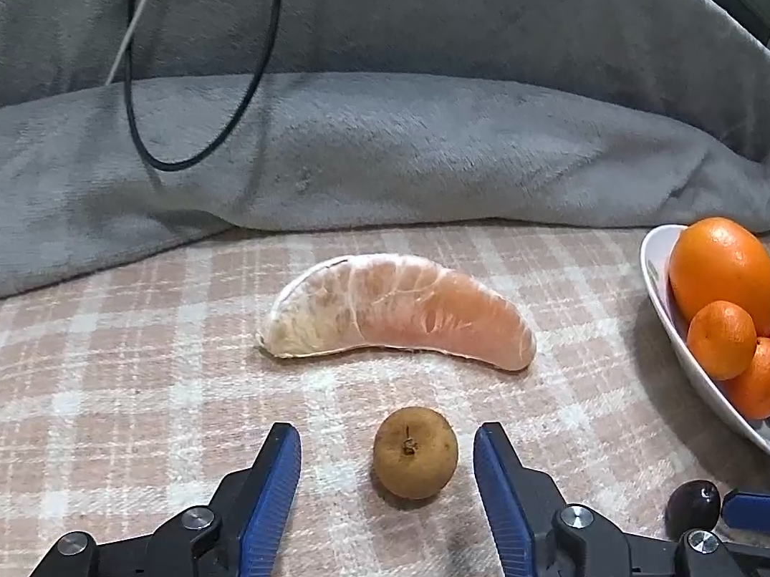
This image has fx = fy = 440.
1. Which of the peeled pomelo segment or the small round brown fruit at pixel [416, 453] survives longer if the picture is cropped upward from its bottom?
The peeled pomelo segment
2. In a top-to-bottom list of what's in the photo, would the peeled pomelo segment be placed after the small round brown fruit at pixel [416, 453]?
No
